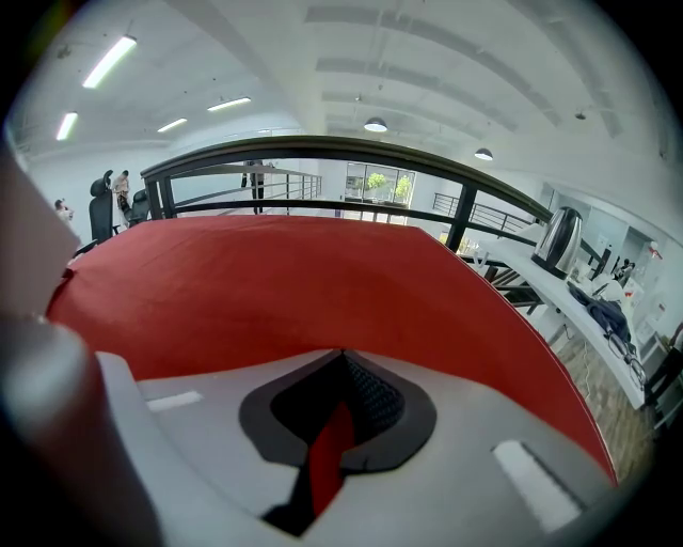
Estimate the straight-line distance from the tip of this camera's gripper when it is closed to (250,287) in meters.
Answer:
0.117

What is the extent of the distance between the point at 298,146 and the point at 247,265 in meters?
0.496

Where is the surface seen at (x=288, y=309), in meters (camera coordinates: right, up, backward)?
(-0.051, -0.034, -0.144)

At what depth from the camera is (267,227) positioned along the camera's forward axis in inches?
14.33

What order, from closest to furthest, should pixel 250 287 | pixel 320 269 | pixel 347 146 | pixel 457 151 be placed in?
pixel 250 287, pixel 320 269, pixel 347 146, pixel 457 151

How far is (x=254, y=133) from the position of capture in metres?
3.669

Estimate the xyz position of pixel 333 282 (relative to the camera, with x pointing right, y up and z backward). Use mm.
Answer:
(-12, -11, -188)

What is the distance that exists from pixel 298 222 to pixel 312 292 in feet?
0.979

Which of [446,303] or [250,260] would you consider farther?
[250,260]

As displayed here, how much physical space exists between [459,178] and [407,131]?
6.621 meters

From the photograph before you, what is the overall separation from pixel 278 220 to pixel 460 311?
1.474 feet

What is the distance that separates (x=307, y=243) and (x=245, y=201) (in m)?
0.517

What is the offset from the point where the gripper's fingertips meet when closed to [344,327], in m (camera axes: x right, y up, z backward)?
(0.007, 0.006, -0.029)

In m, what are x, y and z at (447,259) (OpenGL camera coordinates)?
(0.205, 0.027, -0.287)

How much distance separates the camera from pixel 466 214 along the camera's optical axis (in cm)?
59.5

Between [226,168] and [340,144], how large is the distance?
132.4 centimetres

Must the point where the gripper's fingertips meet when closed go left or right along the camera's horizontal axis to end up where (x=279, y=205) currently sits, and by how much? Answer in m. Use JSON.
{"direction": "left", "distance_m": 0.254}

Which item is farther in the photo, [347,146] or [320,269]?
[347,146]

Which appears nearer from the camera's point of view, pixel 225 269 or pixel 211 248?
pixel 225 269

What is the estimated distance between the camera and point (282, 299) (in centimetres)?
15.5

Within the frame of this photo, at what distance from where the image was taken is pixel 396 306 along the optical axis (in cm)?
16.0

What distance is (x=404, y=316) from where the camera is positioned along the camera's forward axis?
0.494ft

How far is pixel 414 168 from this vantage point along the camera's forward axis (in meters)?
0.514

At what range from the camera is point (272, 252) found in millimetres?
242

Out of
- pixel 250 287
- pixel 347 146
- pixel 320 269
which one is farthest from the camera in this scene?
pixel 347 146

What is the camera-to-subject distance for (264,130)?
3.670 metres
